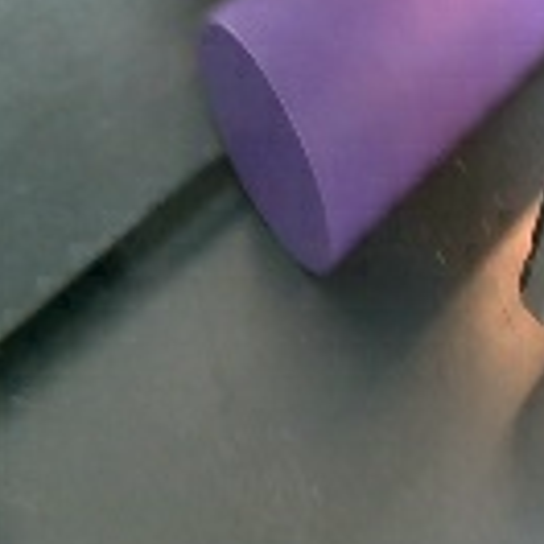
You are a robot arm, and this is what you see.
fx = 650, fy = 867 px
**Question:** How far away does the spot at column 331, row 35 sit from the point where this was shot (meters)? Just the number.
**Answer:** 0.126

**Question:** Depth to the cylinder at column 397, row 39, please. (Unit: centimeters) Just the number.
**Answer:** 12.9

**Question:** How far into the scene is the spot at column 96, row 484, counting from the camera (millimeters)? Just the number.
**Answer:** 144

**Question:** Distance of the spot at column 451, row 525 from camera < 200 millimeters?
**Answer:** Yes

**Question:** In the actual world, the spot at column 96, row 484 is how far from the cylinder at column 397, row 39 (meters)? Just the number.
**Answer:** 0.095

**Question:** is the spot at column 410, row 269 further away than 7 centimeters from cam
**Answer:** Yes

